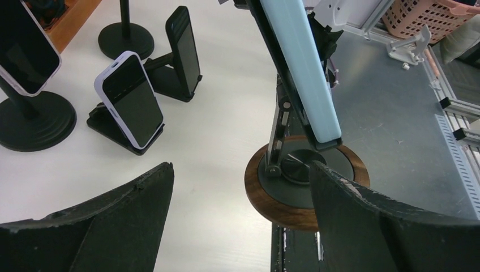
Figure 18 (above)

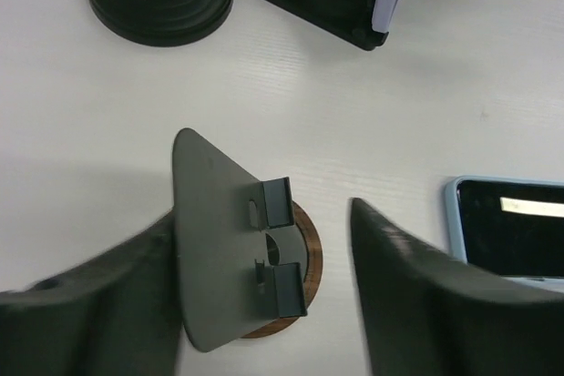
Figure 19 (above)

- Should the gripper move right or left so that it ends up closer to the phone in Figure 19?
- right
